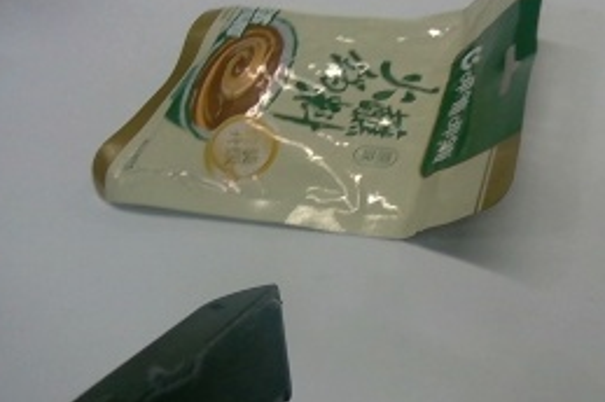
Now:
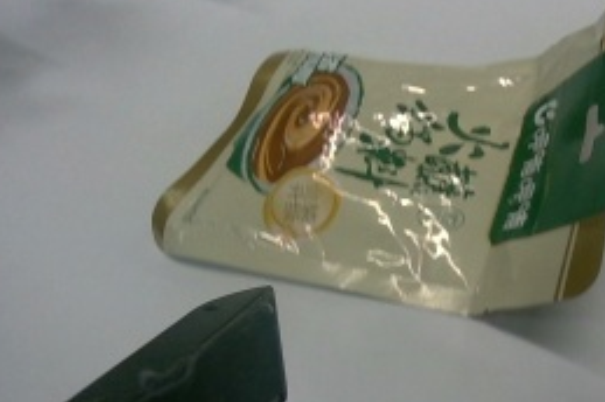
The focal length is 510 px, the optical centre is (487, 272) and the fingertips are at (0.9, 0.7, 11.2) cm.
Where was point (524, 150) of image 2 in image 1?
[453, 93]
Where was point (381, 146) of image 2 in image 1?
[317, 93]
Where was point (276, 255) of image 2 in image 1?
[219, 197]
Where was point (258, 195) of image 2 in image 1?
[198, 142]
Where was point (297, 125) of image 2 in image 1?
[233, 75]
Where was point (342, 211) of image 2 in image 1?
[281, 153]
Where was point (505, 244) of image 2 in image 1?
[434, 174]
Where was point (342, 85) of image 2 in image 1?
[276, 37]
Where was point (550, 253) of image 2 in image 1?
[471, 176]
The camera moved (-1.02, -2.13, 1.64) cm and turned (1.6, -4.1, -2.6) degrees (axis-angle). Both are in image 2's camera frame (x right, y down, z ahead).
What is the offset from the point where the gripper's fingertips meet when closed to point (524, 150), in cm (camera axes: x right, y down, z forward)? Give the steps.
In image 1: (453, 93)
Lens distortion: small
Corrected for the turn = (453, 93) rotated by (-1.6, 4.1, 2.6) degrees = (497, 109)
Disparity in y = 109 - 150 = -41 px
Pixels from centre = 109 - 272 = -163 px
Depth = (focal length * move down - pixels from centre * move ahead) / disparity = (510 * (-2.13) - (-163) * 1.64) / (-41) = (-1086.3 - (-267.32)) / (-41) = -818.98 / (-41) = 20.0 cm
Right of the camera = (x - centre x) * depth / focal length = (524 - 487) * 20.0 / 510 = 1.5 cm
Down from the camera = (y - centre y) * depth / focal length = (150 - 272) * 20.0 / 510 = -4.8 cm
Offset = (right, down, depth) - fingertips = (1.5, -4.8, 20.0) - (0.9, 0.7, 11.2) = (0.6, -5.5, 8.8) cm
Between the fingers? no
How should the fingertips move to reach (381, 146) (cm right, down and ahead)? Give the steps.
In image 1: (317, 93)
Lens distortion: small
Corrected for the turn = (317, 93) rotated by (-1.6, 4.1, 2.6) degrees = (366, 106)
Disparity in y = 106 - 146 = -40 px
Pixels from centre = 106 - 272 = -166 px
Depth = (focal length * move down - pixels from centre * move ahead) / disparity = (510 * (-2.13) - (-166) * 1.64) / (-40) = (-1086.3 - (-272.24)) / (-40) = -814.06 / (-40) = 20.4 cm
Right of the camera = (x - centre x) * depth / focal length = (381 - 487) * 20.4 / 510 = -4.2 cm
Down from the camera = (y - centre y) * depth / focal length = (146 - 272) * 20.4 / 510 = -5.0 cm
Offset = (right, down, depth) - fingertips = (-4.2, -5.0, 20.4) - (0.9, 0.7, 11.2) = (-5.1, -5.7, 9.2) cm
Between the fingers? no
